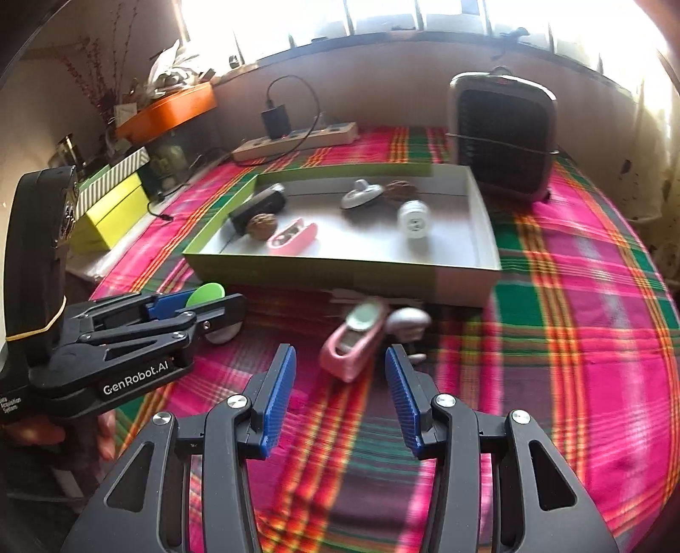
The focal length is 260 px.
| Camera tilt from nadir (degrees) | 45 |
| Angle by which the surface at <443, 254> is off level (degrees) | 1 |
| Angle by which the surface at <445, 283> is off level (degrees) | 89 |
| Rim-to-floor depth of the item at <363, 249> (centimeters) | 3 |
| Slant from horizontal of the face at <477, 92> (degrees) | 78 |
